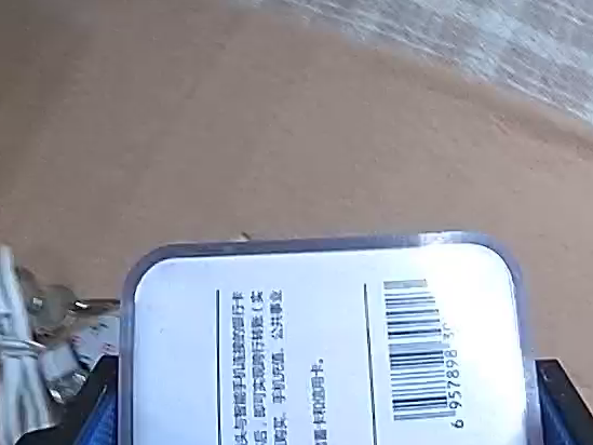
The maximum extent of the barcode is roughly 23 mm.
The barcode is approximately 11 mm in width.
The depth of the barcode is 105 mm.
